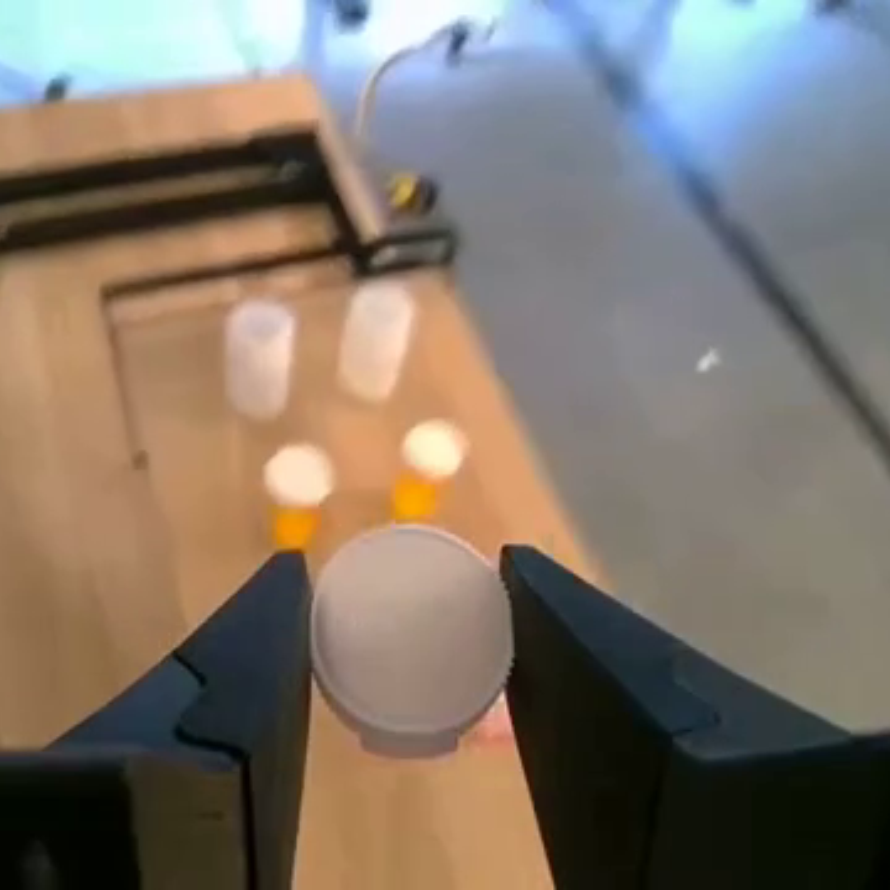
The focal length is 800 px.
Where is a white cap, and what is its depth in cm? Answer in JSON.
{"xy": [411, 626], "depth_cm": 9.5}
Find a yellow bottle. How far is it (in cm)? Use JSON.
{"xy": [433, 443], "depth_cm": 35.0}
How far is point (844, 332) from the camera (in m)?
1.88
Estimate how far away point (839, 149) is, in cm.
220.6
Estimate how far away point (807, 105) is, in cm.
229.3
